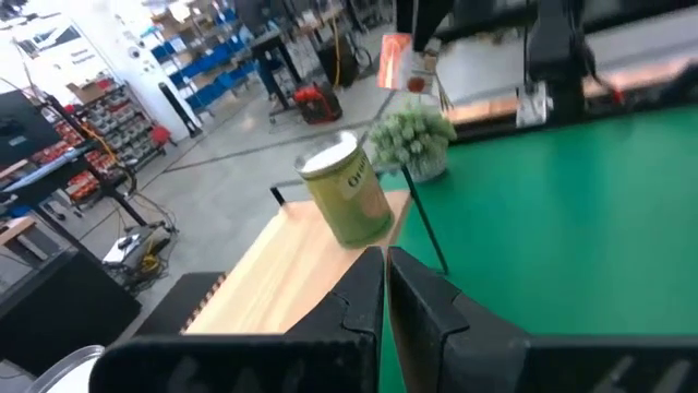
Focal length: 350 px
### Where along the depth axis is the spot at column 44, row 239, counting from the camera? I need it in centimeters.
257.1 centimeters

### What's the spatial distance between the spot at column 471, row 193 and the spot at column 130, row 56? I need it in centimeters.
643.9 centimeters

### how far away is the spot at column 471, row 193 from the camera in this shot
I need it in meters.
0.598 meters

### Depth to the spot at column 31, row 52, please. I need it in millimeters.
4621 millimeters

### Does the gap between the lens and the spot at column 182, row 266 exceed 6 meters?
no

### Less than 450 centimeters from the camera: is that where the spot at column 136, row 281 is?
yes

